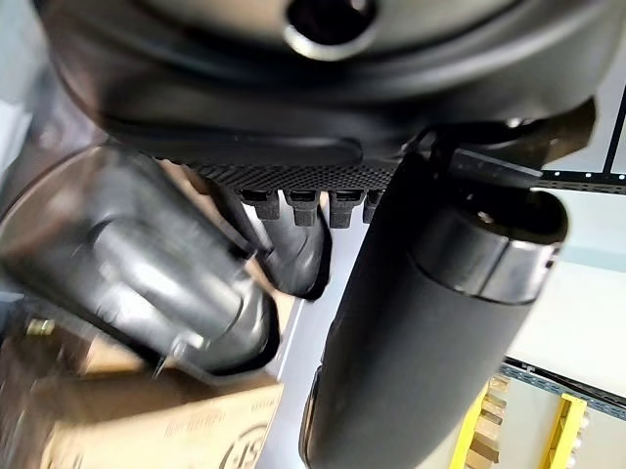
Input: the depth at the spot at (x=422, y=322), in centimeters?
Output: About 7 centimeters.
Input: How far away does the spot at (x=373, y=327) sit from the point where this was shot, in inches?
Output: Close to 3 inches.
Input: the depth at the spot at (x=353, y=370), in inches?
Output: Somewhere near 3 inches.
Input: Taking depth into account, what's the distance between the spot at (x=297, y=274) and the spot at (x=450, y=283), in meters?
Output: The distance is about 0.41 meters.
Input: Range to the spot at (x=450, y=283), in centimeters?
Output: Looks like 6 centimeters.
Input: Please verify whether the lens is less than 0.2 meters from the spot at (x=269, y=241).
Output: nope
